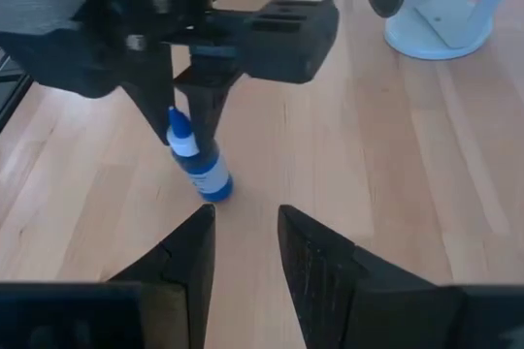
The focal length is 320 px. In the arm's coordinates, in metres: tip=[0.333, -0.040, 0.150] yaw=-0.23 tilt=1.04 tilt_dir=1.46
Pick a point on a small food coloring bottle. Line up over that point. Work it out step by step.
Small food coloring bottle: at (202, 167)
Where the gripper would land: (275, 328)
Gap right in the image ≈ -0.041 m
Gap up in the image ≈ 0.103 m
Image right, in the arm's axes = (cos(yaw), sin(yaw)) = (cos(-0.23), sin(-0.23)) = (0.974, -0.228)
Image up, in the arm's axes = (-sin(yaw), cos(yaw)) = (0.228, 0.974)
Move = gap right × image right + gap up × image up = -0.041 × (0.974, -0.228) + 0.103 × (0.228, 0.974) = (-0.016, 0.110) m
Goal = tip + move = (0.333, -0.040) + (-0.016, 0.110) = (0.317, 0.070) m
Distance to move = √((-0.016)² + 0.110²) = 0.111 m
Lined up before moving (within 0.02 m)? 0.111 ≥ 0.02, so no
